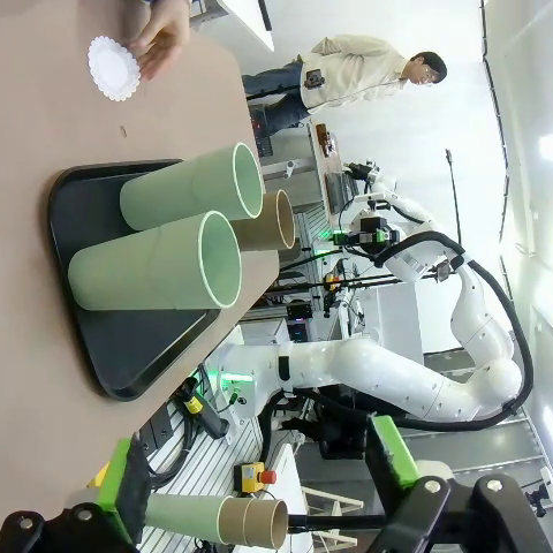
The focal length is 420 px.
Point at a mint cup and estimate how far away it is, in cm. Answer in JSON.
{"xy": [220, 181], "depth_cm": 42.5}
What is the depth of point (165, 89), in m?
0.612
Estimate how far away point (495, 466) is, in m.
2.888
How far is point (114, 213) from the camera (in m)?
0.468
